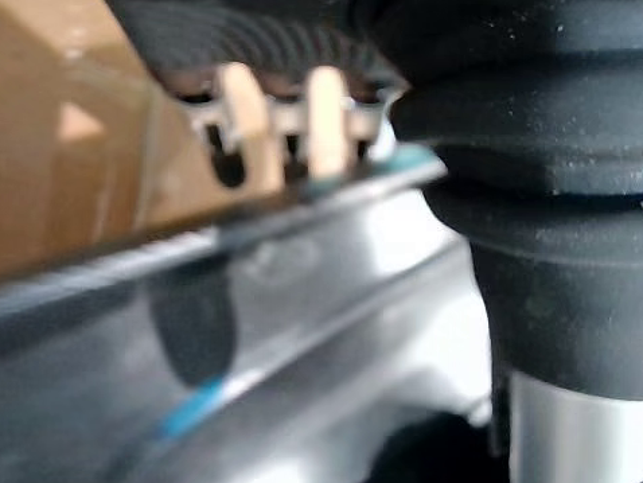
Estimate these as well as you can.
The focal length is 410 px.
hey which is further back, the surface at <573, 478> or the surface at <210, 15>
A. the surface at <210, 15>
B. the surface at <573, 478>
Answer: A. the surface at <210, 15>
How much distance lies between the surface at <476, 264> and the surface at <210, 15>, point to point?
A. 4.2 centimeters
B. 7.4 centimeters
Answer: B. 7.4 centimeters
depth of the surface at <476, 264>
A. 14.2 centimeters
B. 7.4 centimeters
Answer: B. 7.4 centimeters
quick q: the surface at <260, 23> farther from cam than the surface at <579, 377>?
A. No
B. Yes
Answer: B. Yes
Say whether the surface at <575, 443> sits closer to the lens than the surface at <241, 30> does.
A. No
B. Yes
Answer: B. Yes
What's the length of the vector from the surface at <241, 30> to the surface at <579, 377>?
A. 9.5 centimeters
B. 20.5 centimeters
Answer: A. 9.5 centimeters
